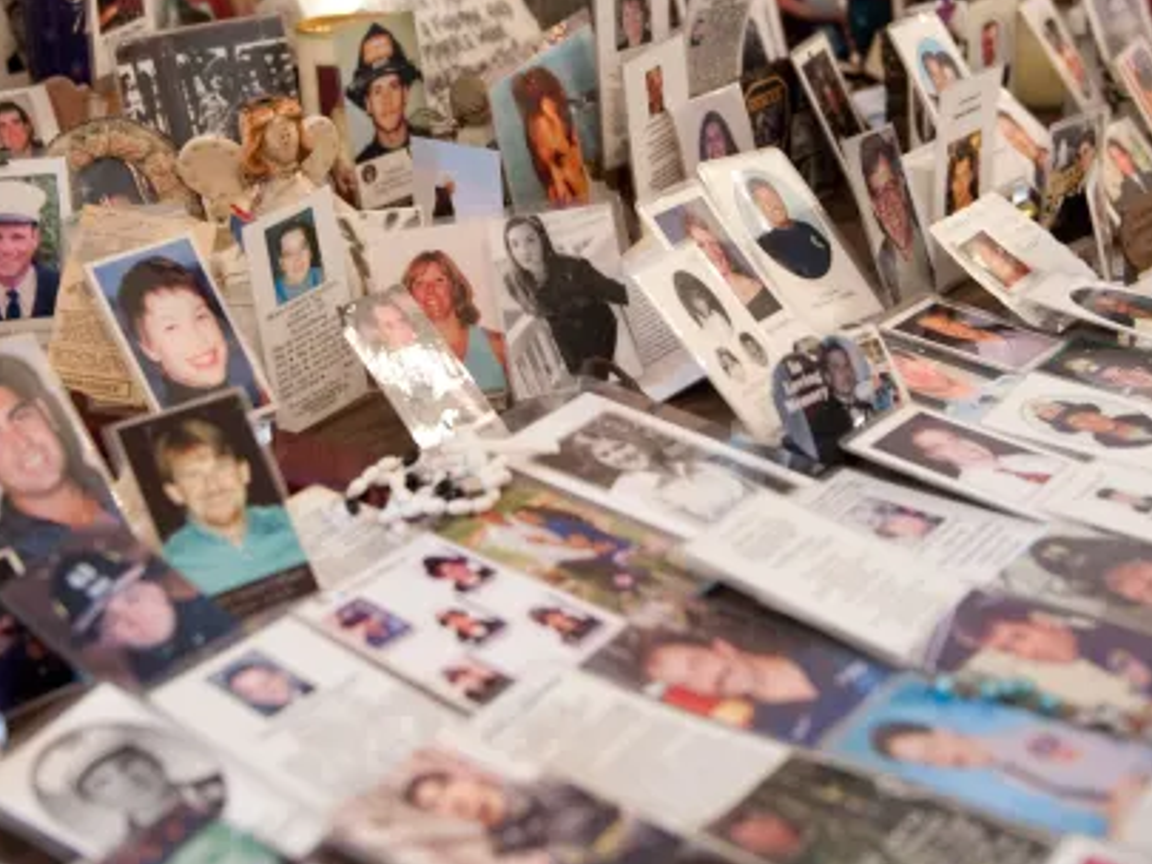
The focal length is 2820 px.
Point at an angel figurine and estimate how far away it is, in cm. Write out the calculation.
Pixel: (260, 160)
Endpoints: (192, 189), (337, 129)
Size in the image = √((337 - 192)² + (189 - 129)²) = 157 px
Real size ≈ 8.1 cm
Depth = focal length × real size / size in the image = 2820 × 8.1 / 157 = 145.5 cm
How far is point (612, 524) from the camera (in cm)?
128.6
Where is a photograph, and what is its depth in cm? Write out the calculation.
Pixel: (999, 760)
Endpoints: (849, 723), (1142, 791)
Size in the image = √((1142 - 849)² + (791 - 723)²) = 301 px
Real size ≈ 12.0 cm
Depth = focal length × real size / size in the image = 2820 × 12.0 / 301 = 112.4 cm
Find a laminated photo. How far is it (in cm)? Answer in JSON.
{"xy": [132, 780], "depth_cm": 110.4}
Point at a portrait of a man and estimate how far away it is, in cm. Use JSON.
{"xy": [21, 453], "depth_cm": 123.2}
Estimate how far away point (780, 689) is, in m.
1.166
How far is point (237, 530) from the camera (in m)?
1.237
